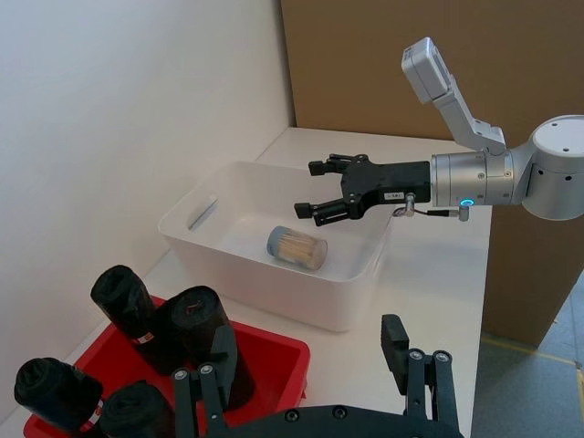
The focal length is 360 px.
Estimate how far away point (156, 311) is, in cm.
31.9
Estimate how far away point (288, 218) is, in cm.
62.3
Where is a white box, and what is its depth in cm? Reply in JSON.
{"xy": [217, 228], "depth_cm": 61.4}
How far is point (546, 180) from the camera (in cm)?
33.2
